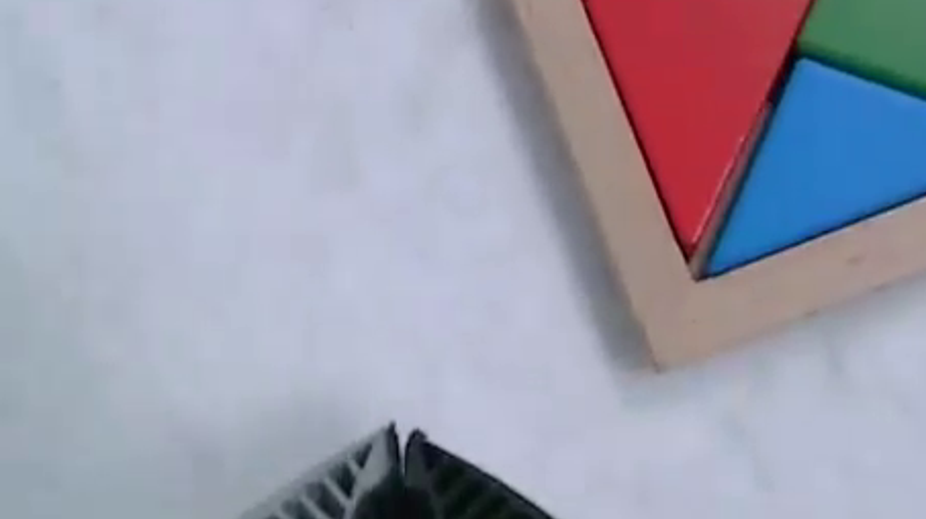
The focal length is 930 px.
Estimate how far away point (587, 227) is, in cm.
14.2
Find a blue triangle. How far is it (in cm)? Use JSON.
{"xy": [851, 148], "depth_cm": 13.5}
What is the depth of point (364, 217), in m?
0.145
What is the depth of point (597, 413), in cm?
14.0
